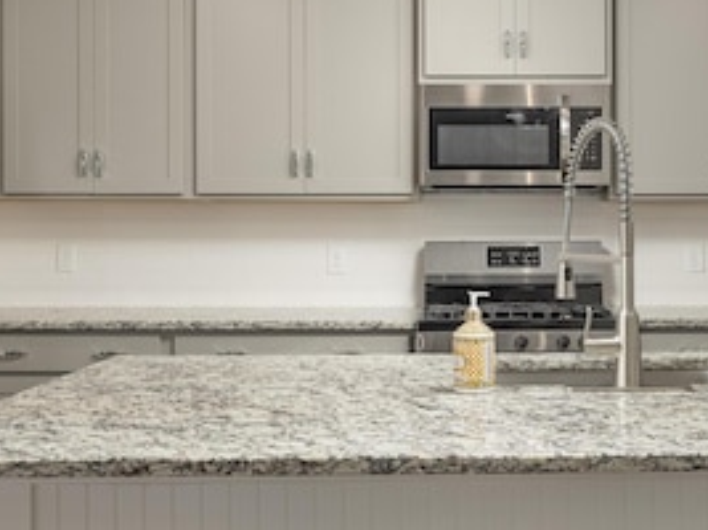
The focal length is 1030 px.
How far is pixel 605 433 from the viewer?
157 cm

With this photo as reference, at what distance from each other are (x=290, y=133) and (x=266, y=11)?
492 millimetres

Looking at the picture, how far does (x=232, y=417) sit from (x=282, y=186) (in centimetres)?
243

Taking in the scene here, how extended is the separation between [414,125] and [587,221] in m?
0.85

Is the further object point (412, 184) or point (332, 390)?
point (412, 184)

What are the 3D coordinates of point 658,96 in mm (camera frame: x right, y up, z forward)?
(1208, 667, 3932)

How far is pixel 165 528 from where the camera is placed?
1.82 metres

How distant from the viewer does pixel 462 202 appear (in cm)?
431

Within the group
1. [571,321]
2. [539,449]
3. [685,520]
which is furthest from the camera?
[571,321]

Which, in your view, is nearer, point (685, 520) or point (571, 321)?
point (685, 520)

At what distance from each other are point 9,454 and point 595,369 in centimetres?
128

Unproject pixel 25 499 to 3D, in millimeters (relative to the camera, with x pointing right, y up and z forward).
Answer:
(-543, -392, 1823)

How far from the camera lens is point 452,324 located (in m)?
3.83

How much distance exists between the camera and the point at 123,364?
250 cm

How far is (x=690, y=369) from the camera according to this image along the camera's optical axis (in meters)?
2.33

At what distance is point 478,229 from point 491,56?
0.76m

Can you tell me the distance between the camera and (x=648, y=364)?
7.58 ft

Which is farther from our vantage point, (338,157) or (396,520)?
(338,157)

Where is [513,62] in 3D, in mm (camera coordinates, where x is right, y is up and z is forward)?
(622, 791, 3933)

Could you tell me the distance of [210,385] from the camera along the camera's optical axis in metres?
2.11

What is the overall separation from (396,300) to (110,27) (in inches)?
62.5

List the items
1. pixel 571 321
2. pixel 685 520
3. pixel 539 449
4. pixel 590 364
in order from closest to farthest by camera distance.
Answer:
1. pixel 539 449
2. pixel 685 520
3. pixel 590 364
4. pixel 571 321

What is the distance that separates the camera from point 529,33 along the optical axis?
3921 mm
